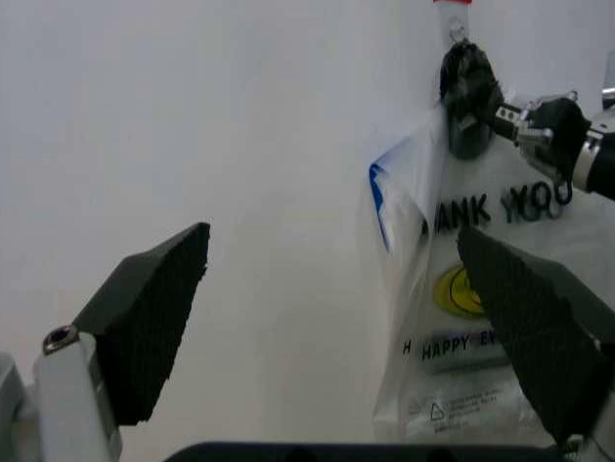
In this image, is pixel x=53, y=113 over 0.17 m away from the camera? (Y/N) Y
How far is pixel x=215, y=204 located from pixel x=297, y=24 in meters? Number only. 0.219
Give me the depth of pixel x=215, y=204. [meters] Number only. 0.448
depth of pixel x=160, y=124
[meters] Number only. 0.437
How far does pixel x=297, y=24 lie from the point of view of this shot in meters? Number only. 0.440
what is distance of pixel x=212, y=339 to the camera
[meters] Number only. 0.459
